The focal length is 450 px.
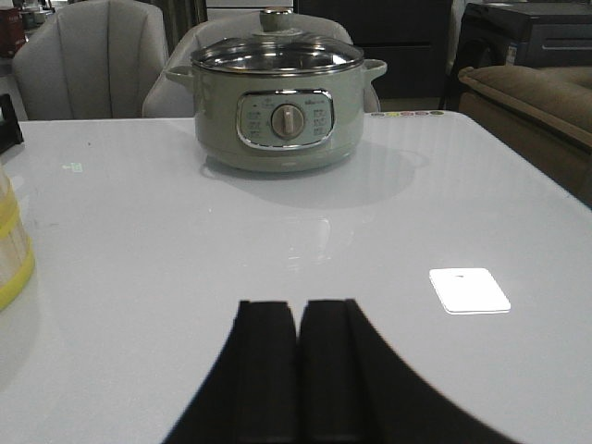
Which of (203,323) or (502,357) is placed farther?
(203,323)

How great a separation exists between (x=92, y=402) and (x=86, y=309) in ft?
0.334

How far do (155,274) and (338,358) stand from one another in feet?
1.170

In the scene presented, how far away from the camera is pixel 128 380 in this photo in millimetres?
317

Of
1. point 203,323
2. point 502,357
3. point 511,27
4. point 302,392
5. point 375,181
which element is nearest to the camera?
point 302,392

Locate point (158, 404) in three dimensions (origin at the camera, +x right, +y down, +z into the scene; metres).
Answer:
(-0.088, 0.126, 0.299)

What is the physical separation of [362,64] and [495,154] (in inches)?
9.88

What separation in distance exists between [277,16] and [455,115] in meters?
0.422

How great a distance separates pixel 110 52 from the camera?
1.379 metres

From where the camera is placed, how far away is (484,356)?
1.091 ft

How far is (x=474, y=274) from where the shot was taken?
1.363 feet

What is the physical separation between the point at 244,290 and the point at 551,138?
3.571 feet

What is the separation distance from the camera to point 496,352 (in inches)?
13.23

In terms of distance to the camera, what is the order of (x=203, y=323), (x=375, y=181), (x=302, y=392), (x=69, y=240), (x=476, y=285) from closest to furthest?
(x=302, y=392) → (x=203, y=323) → (x=476, y=285) → (x=69, y=240) → (x=375, y=181)

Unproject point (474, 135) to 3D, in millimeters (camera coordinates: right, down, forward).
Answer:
(300, -126, 759)

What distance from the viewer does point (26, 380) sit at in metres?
0.318

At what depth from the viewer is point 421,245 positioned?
17.95 inches

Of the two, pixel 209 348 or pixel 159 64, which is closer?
pixel 209 348

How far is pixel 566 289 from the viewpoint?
0.401 m

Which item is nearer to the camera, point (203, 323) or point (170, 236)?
point (203, 323)

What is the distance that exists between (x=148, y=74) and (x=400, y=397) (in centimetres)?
137.5

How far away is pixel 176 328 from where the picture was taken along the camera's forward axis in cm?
36.1

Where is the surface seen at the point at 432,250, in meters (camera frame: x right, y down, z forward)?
(0.137, 0.038, 0.449)
